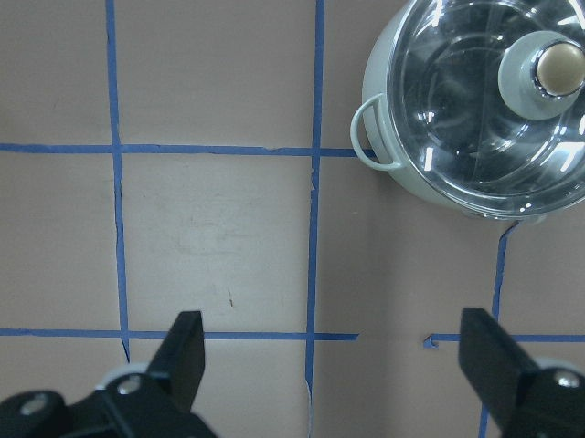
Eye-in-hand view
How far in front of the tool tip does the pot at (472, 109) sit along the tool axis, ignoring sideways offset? 0.294m.
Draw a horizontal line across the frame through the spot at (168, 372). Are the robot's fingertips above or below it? Above.
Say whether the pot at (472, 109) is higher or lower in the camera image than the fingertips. Higher.
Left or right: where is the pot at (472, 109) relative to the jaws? Right.
